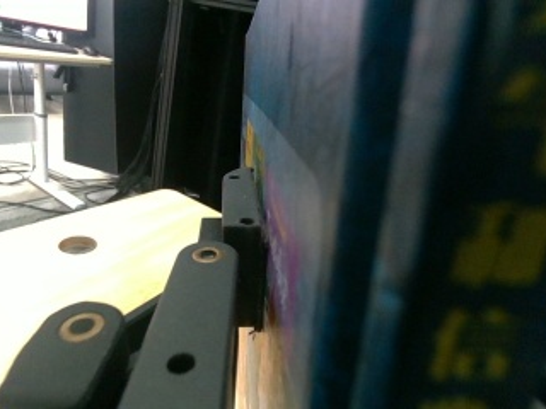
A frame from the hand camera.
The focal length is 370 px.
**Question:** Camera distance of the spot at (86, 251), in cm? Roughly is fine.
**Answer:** 48

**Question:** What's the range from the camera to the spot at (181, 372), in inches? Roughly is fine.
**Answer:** 2

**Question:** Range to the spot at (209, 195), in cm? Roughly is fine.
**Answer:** 173

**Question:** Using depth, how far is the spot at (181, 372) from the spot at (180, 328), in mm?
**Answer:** 7

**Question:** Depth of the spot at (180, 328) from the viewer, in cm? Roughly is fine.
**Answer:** 6

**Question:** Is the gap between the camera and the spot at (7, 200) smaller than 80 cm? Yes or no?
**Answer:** no

